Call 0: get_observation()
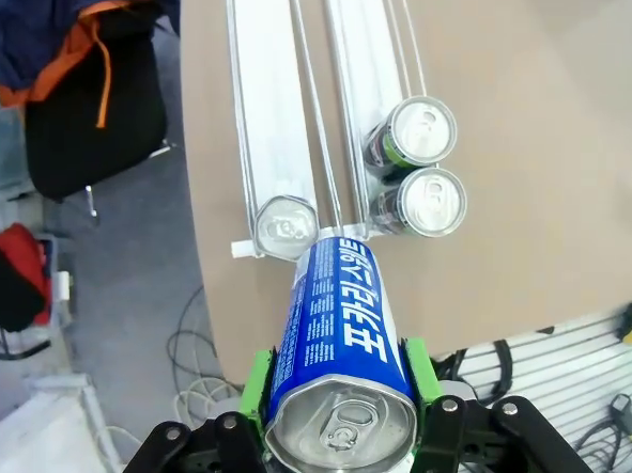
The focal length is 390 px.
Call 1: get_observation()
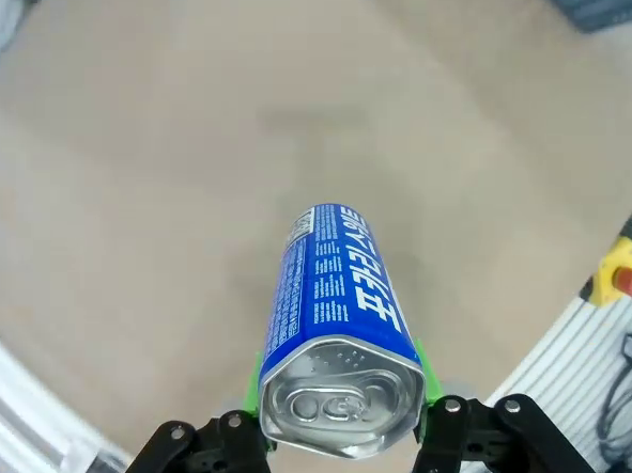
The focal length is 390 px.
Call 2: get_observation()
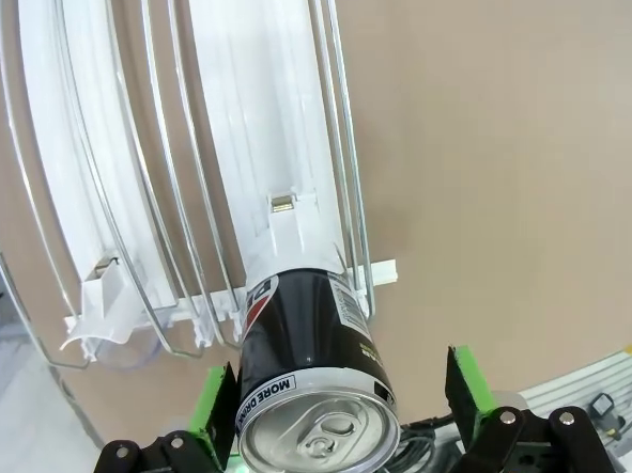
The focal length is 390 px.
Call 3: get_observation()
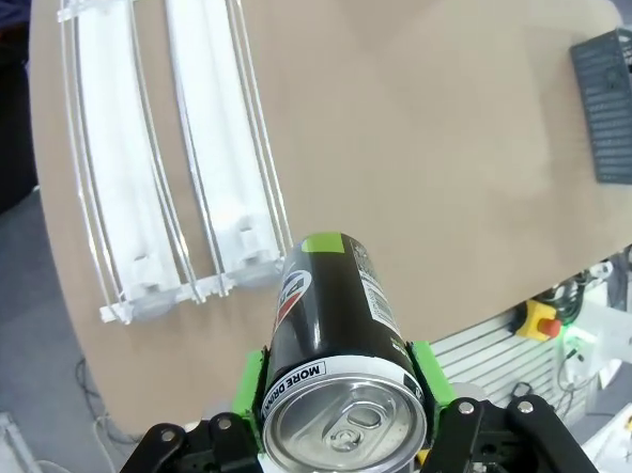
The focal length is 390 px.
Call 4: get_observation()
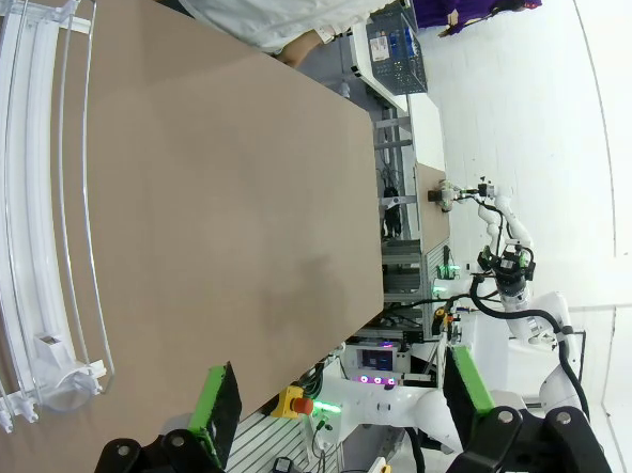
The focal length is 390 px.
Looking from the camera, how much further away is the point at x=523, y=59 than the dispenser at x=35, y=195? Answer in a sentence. Along the optical axis, the point at x=523, y=59 is offset behind the dispenser at x=35, y=195 by 362.2 cm.
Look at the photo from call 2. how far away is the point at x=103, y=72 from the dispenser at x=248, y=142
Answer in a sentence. The segment joining the dispenser at x=248, y=142 and the point at x=103, y=72 has a length of 10.1 cm.
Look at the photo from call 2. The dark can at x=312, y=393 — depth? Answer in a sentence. Relative to the camera, the dark can at x=312, y=393 sits at a depth of 10.8 cm.
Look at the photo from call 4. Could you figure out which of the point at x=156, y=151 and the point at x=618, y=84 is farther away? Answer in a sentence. As for the point at x=156, y=151 and the point at x=618, y=84, the farther away is the point at x=618, y=84.
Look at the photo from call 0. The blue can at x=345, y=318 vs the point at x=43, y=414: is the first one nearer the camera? yes
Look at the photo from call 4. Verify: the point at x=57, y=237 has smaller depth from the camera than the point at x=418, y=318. yes
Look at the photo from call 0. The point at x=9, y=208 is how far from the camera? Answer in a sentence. The z-distance from the camera to the point at x=9, y=208 is 132.1 cm.
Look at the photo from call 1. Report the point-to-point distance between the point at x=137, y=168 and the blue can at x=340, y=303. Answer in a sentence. Measured point to point, the point at x=137, y=168 and the blue can at x=340, y=303 are 24.1 cm apart.
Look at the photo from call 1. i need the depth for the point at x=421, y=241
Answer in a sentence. The distance between the lens and the point at x=421, y=241 is 30.5 cm.
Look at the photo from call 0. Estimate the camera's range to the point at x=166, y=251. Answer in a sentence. Looking through the camera, the point at x=166, y=251 is about 135.8 cm away.
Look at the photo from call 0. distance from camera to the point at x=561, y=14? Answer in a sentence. The camera is separated from the point at x=561, y=14 by 43.5 cm.
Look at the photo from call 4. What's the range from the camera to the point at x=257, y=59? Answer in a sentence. From the lens, the point at x=257, y=59 is about 61.6 cm away.
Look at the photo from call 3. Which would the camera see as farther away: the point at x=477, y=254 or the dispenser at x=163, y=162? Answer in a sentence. Between the point at x=477, y=254 and the dispenser at x=163, y=162, the greater distance from the camera belongs to the point at x=477, y=254.
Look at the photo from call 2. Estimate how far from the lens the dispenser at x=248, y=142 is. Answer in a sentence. Seen from the camera, the dispenser at x=248, y=142 lies at a depth of 21.7 cm.
